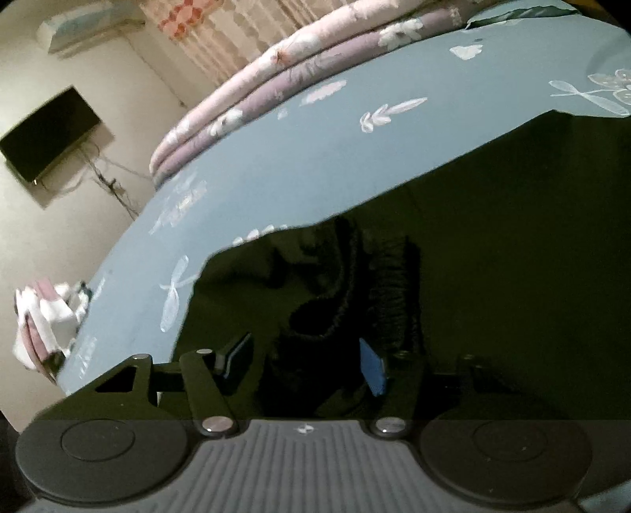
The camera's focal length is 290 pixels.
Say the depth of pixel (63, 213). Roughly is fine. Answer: 133 centimetres
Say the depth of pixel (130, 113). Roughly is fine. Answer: 177 centimetres
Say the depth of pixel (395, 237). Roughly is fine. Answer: 20 centimetres
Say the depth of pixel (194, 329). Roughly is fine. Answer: 28 centimetres
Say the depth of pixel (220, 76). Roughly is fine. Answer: 222 centimetres
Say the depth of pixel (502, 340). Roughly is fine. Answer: 12 centimetres
